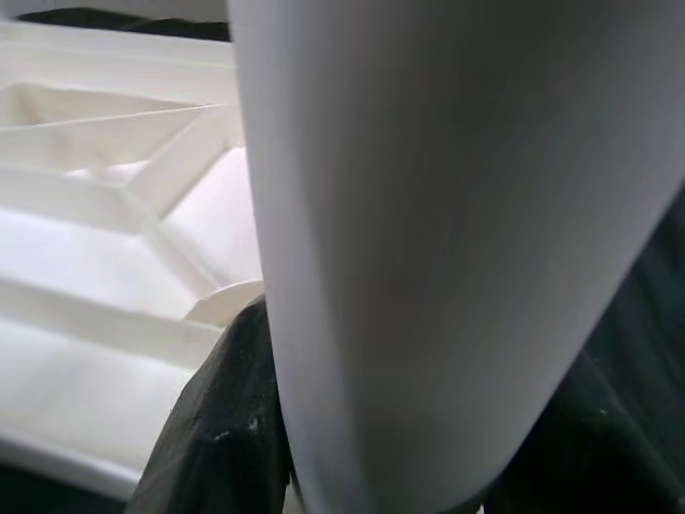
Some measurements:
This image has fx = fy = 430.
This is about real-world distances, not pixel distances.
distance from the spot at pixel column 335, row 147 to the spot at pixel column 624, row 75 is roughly 3.0 cm
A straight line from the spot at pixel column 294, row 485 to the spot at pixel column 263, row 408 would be 1.8 cm long.
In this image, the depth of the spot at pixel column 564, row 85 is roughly 4.3 cm.
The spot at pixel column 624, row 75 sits 4.2 cm from the camera.
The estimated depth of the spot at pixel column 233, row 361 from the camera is 6.3 cm.
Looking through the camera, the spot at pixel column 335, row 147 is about 5.1 cm away.
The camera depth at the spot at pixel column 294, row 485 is 6.7 cm.
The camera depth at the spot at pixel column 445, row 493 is 5.8 cm.
